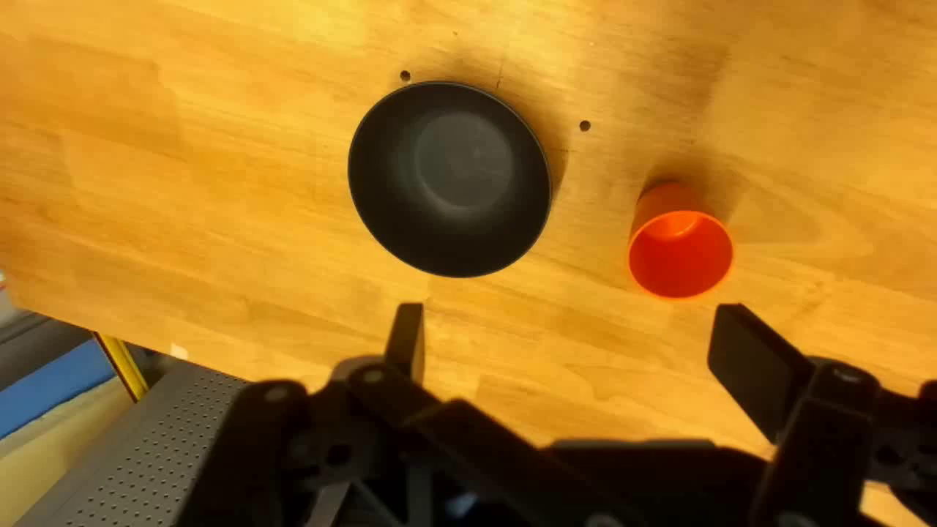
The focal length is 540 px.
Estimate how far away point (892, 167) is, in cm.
41.9
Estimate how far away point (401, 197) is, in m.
0.512
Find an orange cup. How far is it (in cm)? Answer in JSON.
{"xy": [681, 251], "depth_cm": 45.7}
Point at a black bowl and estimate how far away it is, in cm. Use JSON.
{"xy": [447, 159], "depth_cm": 49.9}
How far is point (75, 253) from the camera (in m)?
0.691
